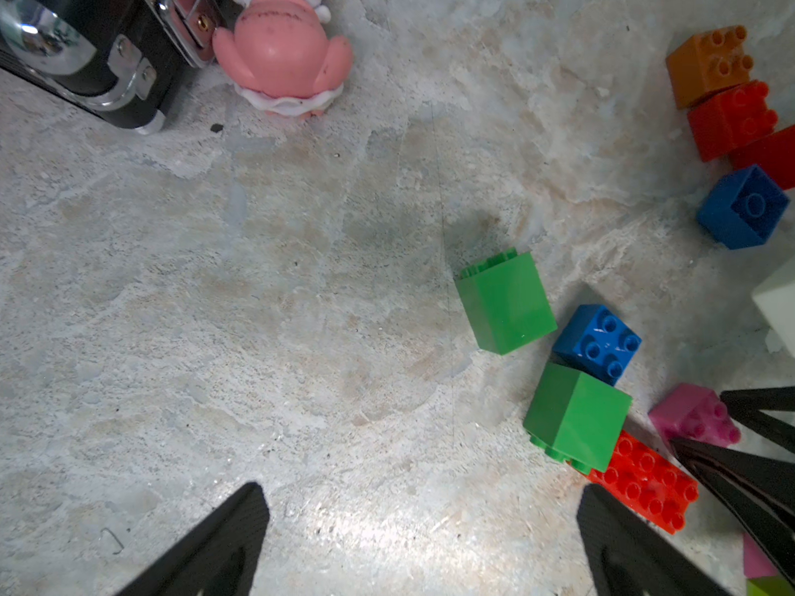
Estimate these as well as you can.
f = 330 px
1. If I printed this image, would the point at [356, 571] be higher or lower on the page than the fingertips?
lower
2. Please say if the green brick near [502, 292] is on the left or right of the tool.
right
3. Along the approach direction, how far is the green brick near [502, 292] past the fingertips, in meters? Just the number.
0.082
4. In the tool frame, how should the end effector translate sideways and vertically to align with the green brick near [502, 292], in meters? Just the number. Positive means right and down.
[0.038, -0.020]
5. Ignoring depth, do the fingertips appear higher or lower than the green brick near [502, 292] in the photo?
lower
